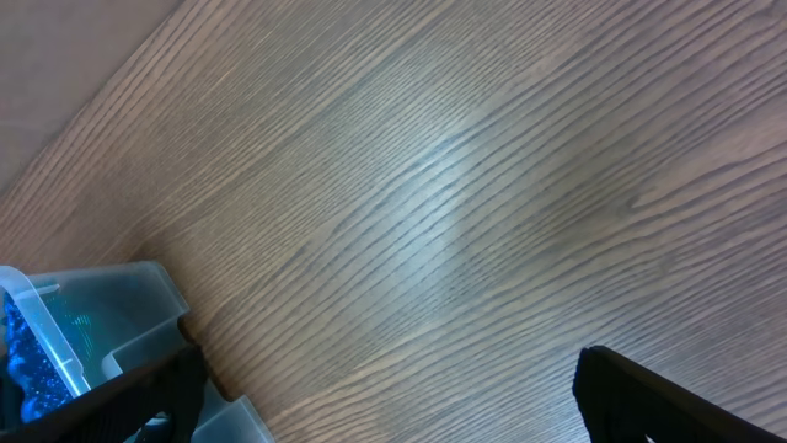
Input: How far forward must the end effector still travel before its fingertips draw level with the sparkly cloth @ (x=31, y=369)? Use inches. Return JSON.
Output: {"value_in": 6.1}
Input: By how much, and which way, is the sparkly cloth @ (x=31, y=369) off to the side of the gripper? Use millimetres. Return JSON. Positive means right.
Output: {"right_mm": -276}
